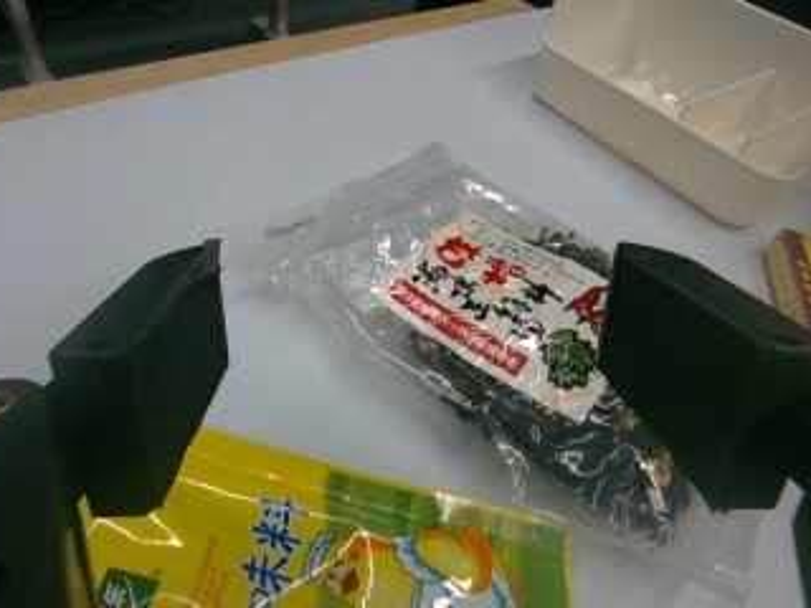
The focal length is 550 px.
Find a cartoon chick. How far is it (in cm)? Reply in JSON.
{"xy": [437, 568], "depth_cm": 19.9}
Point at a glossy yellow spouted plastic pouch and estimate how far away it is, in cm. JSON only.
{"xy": [280, 530], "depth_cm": 20.6}
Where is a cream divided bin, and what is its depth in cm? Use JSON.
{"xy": [726, 95], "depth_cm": 40.9}
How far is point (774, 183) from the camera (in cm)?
35.4
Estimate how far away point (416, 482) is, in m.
0.239
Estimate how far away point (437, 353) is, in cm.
26.8
